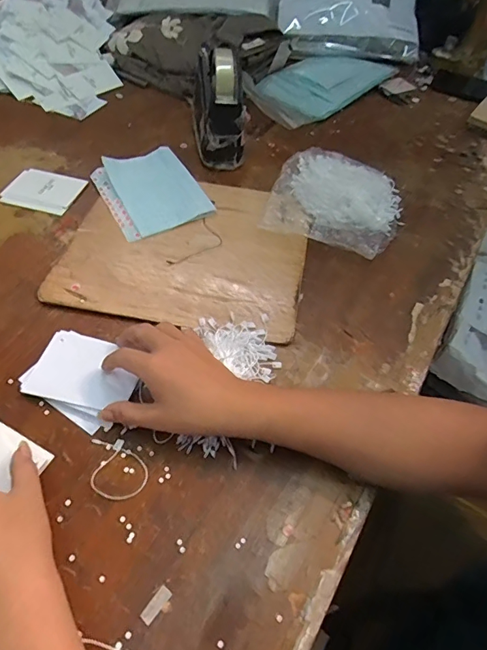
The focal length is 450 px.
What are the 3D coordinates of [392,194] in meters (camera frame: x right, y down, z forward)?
(0.210, -0.184, 0.611)

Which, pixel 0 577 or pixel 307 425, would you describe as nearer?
pixel 0 577

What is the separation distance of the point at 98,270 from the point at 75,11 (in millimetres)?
599

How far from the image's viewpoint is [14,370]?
456 mm

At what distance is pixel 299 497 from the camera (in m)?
0.394

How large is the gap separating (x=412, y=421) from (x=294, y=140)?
0.513 meters

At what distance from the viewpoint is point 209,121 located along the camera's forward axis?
60.5 centimetres

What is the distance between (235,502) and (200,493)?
0.102ft

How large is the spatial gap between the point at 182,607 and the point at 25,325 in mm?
312

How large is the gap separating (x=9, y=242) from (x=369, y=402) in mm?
456

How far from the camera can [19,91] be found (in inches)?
29.20

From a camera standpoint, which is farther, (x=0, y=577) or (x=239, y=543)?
(x=239, y=543)

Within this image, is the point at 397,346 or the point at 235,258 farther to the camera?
the point at 235,258

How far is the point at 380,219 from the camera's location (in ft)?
1.918

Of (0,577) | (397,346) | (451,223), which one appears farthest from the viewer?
(451,223)

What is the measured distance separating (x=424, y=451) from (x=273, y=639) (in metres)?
0.177

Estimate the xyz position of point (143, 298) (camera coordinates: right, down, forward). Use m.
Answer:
(-0.111, -0.030, 0.507)

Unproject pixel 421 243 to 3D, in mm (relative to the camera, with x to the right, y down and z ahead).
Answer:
(239, -110, 584)

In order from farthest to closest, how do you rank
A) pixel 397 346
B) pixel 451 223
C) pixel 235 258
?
1. pixel 451 223
2. pixel 235 258
3. pixel 397 346

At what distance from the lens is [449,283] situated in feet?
1.794

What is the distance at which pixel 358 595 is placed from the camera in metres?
0.539

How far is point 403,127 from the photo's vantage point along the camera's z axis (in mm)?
784

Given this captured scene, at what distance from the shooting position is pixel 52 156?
0.658m
